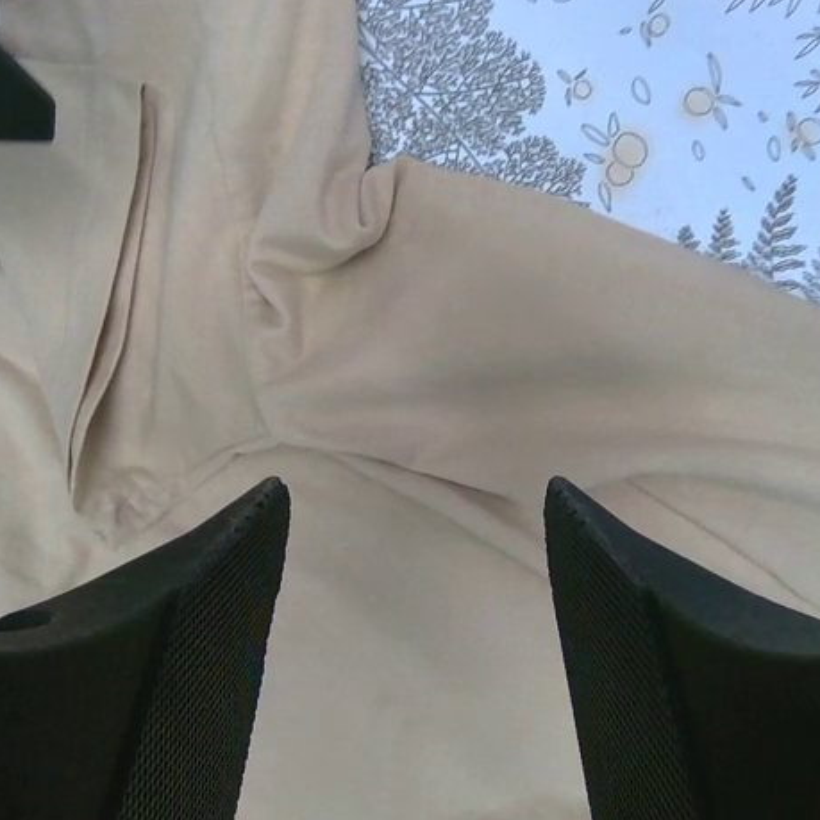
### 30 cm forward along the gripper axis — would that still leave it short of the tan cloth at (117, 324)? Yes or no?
no

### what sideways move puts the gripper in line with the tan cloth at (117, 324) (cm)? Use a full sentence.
The lateral move that lines the hand up with the tan cloth at (117, 324) is 11.5 cm to the left.

